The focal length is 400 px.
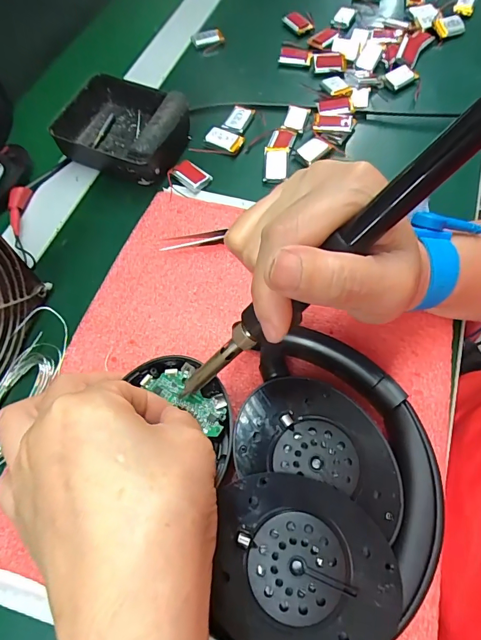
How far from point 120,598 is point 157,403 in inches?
4.02

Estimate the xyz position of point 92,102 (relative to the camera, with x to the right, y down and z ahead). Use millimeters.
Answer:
(-130, -192, 354)

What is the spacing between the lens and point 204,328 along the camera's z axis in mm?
260

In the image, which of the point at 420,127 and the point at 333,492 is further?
the point at 420,127

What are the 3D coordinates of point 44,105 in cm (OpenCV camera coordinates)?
(-43.5, -47.7, 89.4)

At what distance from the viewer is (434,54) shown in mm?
411

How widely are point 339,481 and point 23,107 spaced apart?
1.038 meters

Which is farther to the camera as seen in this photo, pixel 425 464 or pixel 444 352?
pixel 444 352

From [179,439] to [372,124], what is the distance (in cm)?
33.7

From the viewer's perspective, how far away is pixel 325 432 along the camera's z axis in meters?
0.199

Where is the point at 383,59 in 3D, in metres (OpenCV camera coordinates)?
(0.140, -0.255, 0.392)

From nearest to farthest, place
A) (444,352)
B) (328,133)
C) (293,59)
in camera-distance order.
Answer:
(444,352)
(328,133)
(293,59)

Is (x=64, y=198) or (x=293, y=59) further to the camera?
(x=293, y=59)

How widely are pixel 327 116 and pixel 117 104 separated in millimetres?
188

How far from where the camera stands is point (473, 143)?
128mm

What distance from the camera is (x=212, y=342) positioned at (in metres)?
0.255

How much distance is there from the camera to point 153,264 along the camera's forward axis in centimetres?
28.4

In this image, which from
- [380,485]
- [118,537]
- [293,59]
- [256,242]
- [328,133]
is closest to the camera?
[118,537]

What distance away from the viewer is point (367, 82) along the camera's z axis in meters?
0.373

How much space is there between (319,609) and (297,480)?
0.050 meters

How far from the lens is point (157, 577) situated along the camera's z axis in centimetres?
11.5

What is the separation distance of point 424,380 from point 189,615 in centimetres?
18.3

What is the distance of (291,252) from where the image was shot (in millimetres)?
140
